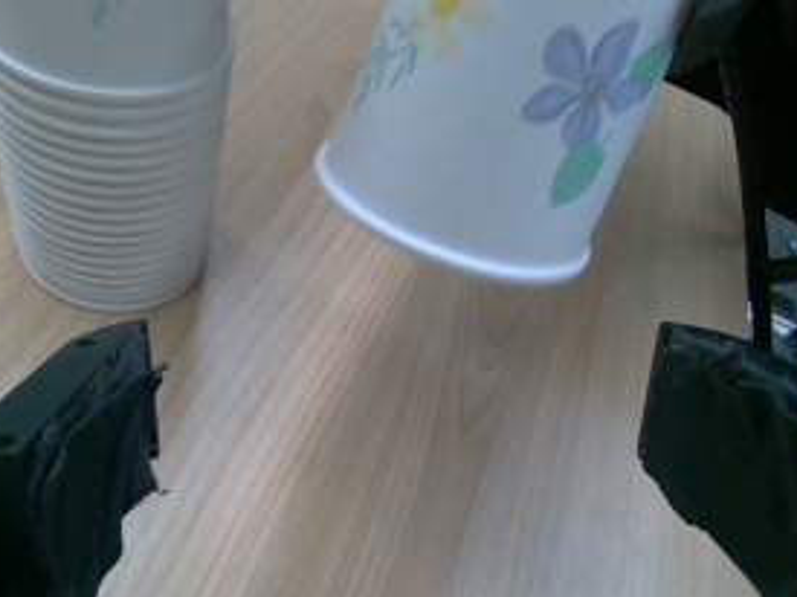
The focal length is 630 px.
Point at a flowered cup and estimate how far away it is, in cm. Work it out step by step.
Pixel: (470, 157)
Endpoints: (368, 53), (625, 157)
Apparent size = sqrt((625 - 368)**2 + (157 - 53)**2) = 277 px
Physical size ~ 5.6 cm
Depth = focal length * physical size / apparent size = 630 * 5.6 / 277 = 12.7 cm
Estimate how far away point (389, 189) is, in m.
0.128
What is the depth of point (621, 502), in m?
0.241
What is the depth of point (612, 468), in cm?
24.9
